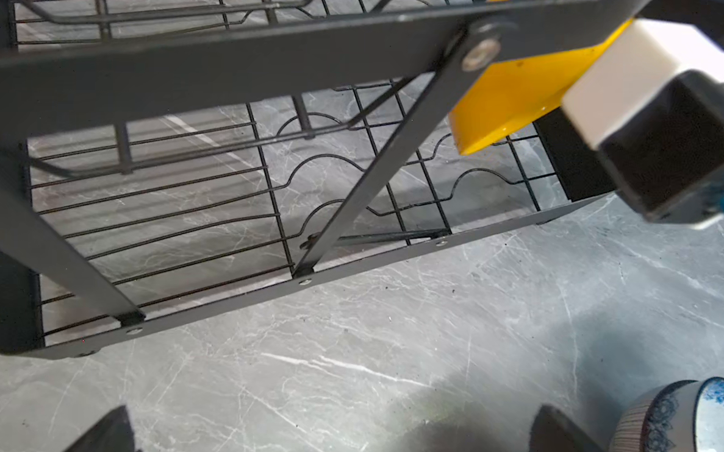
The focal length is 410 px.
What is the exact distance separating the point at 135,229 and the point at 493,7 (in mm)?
275

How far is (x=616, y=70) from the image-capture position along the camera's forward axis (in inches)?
4.53

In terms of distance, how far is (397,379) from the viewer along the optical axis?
0.306 metres

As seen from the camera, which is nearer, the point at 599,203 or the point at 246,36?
the point at 246,36

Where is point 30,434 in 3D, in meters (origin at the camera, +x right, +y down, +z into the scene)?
(-0.194, 0.113, 0.233)

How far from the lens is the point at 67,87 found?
0.057 meters

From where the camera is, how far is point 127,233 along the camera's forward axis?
0.274 metres

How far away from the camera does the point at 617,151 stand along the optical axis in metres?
0.119

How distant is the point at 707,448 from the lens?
12.73 inches

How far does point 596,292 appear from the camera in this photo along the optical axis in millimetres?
379

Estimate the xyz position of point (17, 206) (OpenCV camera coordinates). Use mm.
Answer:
(-68, -4, 76)

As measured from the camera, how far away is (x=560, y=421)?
94 millimetres

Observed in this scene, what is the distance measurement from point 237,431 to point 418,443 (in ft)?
0.409

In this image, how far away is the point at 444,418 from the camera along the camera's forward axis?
1.013 ft

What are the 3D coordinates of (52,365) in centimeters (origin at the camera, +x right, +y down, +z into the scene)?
(-19.1, 8.0, 24.5)

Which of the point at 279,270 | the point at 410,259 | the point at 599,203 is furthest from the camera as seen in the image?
the point at 599,203

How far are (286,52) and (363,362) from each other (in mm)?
264

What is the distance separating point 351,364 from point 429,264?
0.318 feet

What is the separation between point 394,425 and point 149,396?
164 millimetres

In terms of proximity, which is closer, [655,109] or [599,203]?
[655,109]

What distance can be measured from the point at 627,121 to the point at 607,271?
1.047 feet

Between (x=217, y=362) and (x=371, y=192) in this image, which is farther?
(x=217, y=362)

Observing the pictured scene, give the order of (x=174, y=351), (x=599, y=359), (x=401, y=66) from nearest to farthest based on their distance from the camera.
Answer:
(x=401, y=66) → (x=174, y=351) → (x=599, y=359)
